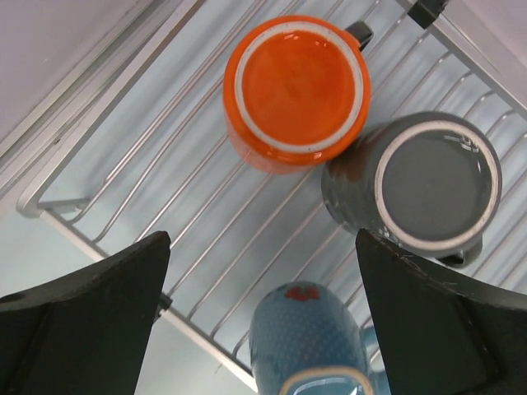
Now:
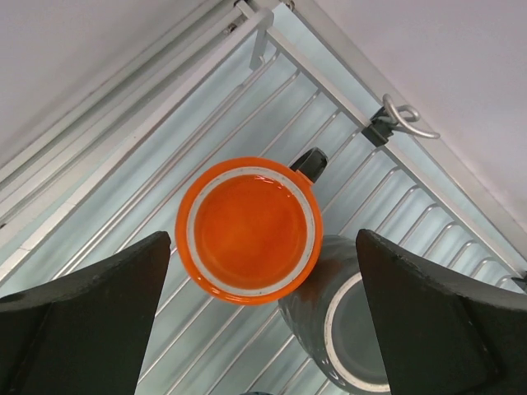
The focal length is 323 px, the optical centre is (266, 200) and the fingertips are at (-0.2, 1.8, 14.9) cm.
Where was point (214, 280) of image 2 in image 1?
[263, 136]
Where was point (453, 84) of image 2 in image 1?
out of view
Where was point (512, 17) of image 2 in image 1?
out of view
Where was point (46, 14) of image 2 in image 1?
out of view
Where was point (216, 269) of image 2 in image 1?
[265, 126]
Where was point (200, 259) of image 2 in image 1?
[249, 116]
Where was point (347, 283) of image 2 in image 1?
[398, 138]
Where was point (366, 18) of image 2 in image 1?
out of view
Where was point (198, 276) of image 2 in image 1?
[247, 133]
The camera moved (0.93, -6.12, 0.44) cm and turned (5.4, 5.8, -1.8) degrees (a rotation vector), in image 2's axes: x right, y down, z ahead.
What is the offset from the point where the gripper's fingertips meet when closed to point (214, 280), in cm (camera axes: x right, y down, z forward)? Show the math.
Same point in image 1: (263, 136)
Lens distortion: small
Corrected for the turn = (263, 136) rotated by (-5.4, -5.8, 1.8) degrees = (232, 166)
Parallax in y = 166 - 280 = -114 px
Pixels from centre = 166 - 200 = -34 px
Depth = (focal length * move down - pixels from centre * move ahead) / parallax = (323 * (-6.12) - (-34) * 0.44) / (-114) = (-1976.76 - (-14.96)) / (-114) = -1961.8 / (-114) = 17.2 cm
Right of the camera = (x - centre x) * depth / focal length = (214 - 266) * 17.2 / 323 = -2.8 cm
Down from the camera = (y - centre y) * depth / focal length = (280 - 200) * 17.2 / 323 = 4.3 cm
Offset = (right, down, depth) - fingertips = (-2.8, 4.3, 17.2) - (-0.2, 1.8, 14.9) = (-2.6, 2.5, 2.3) cm
Is that point where the fingertips would close? no
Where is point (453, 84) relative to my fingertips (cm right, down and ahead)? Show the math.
Same point in image 1: out of view, so can't triangulate
Depth ≈ 28.7 cm
Right of the camera ≈ 16.8 cm
Down from the camera ≈ -10.4 cm
Offset = (right, down, depth) - fingertips = (16.8, -10.4, 28.7) - (-0.2, 1.8, 14.9) = (17.0, -12.2, 13.8) cm
Is that point where the fingertips would close? no
